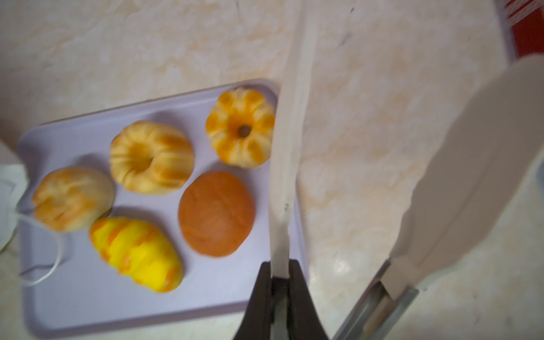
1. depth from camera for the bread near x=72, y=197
The bread near x=72, y=197 appears at a camera distance of 22.4 cm.
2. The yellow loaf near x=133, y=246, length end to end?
In real life, the yellow loaf near x=133, y=246 is about 12.3 cm long.
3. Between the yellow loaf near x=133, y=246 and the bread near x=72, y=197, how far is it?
The yellow loaf near x=133, y=246 lies at a distance from the bread near x=72, y=197 of about 9.1 cm.
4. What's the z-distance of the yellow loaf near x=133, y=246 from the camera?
Seen from the camera, the yellow loaf near x=133, y=246 lies at a depth of 22.2 cm.
